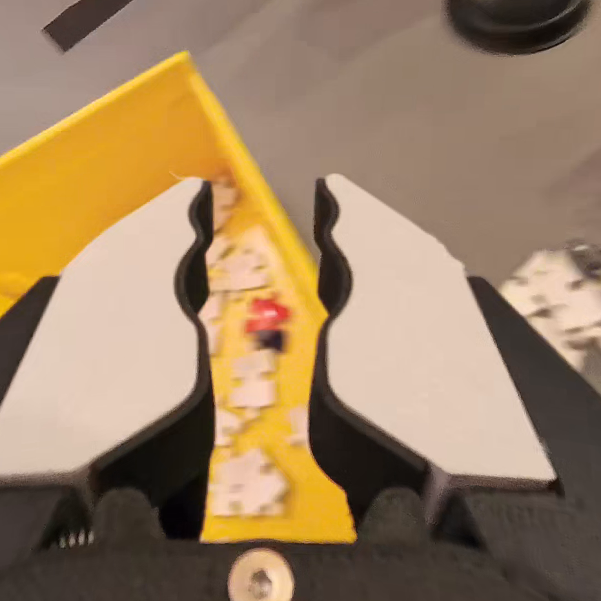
Compute the norm of the vector from pixel column 50, row 314 to pixel column 506, row 132. I need it in mm.
310
What's the camera's distance to pixel column 50, row 314? I need it in mm.
83
Need to know the nearer one: pixel column 197, row 299 or pixel column 461, row 467.
pixel column 461, row 467
Estimate how far from the lens pixel column 597, row 126 is. I need it in mm.
309
Distance of pixel column 506, row 132 from the lens? I need it in mm.
320
Estimate, in the real 3D scene, the distance from pixel column 597, row 126 to pixel column 461, row 467. I need it in mm.
312
